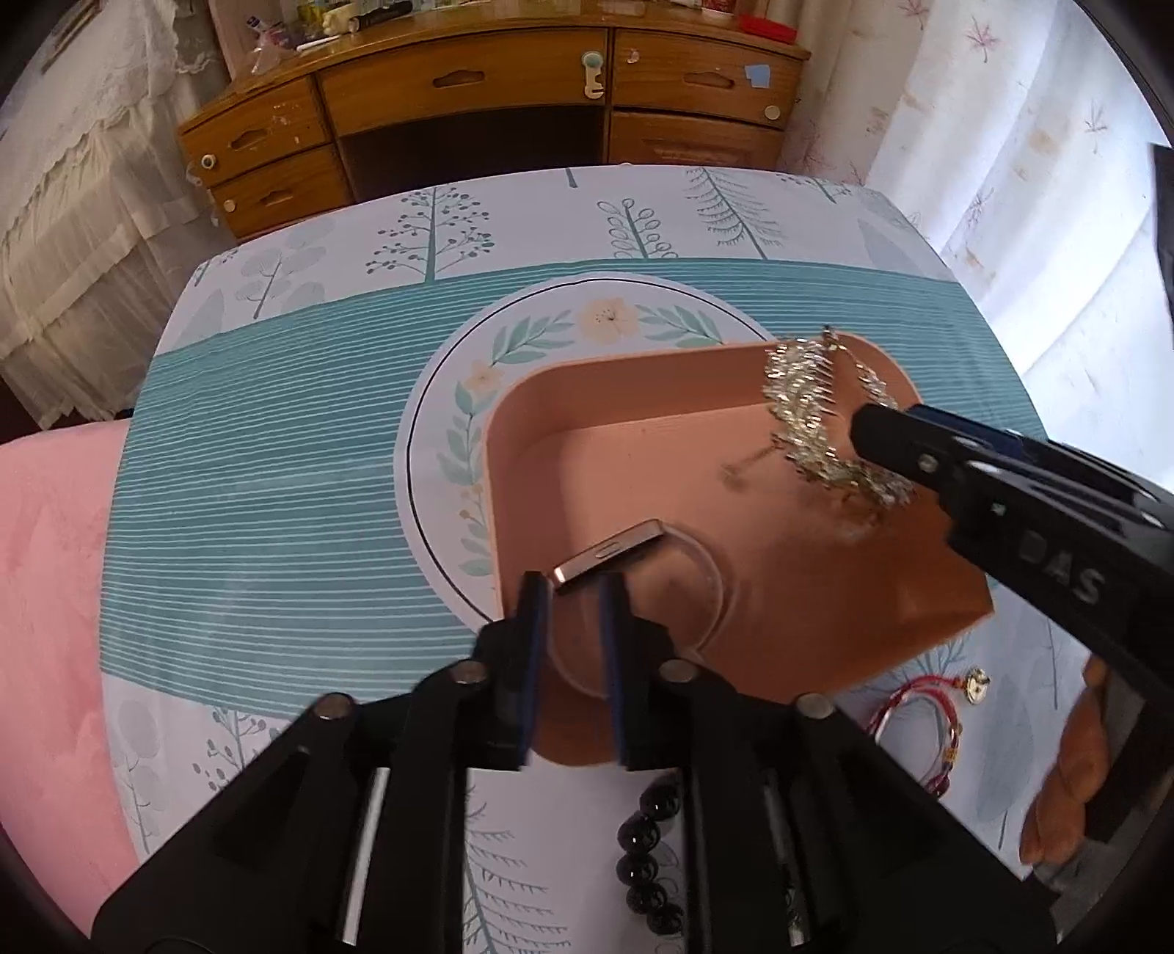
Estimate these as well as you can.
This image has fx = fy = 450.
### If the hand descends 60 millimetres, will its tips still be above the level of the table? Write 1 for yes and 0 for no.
0

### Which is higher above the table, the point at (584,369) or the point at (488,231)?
The one that's higher is the point at (584,369).

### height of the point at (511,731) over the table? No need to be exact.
The point at (511,731) is 93 millimetres above the table.

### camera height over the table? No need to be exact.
The camera is 173 millimetres above the table.

